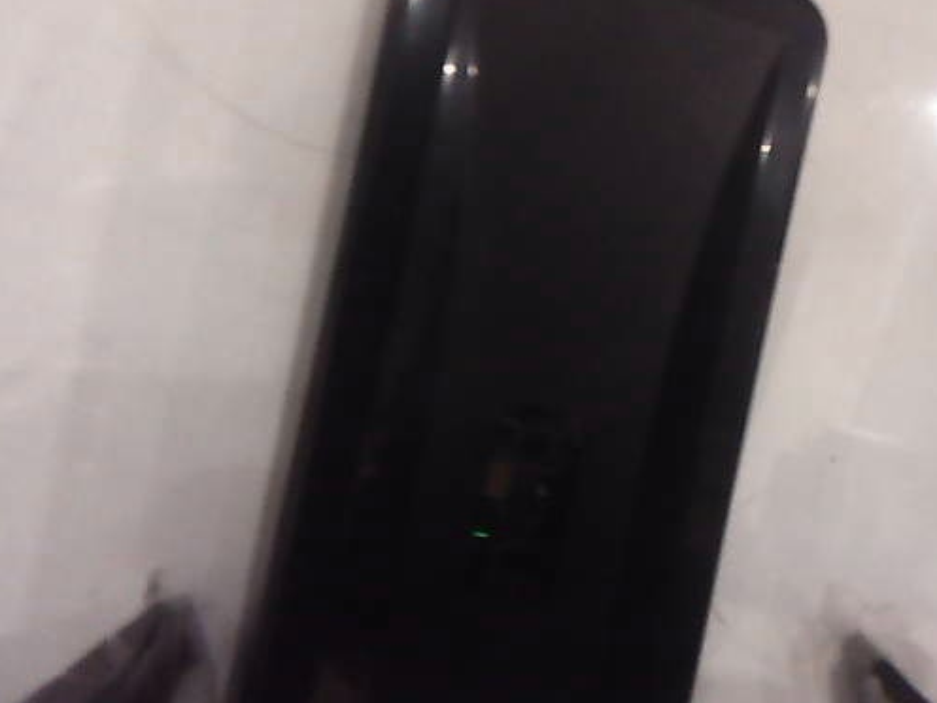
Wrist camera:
Question: Point the gripper at the eraser: going by the camera picture, up or down?
Options: down | up
Answer: up

Question: Q: lateral offset of the eraser from the end effector's fingertips. (in m)
Answer: right by 0.005 m

Question: how far do I still have to push forward to be even with the eraser
Options: 0.024 m | 0.111 m | 0.051 m | 0.011 m
Answer: 0.024 m

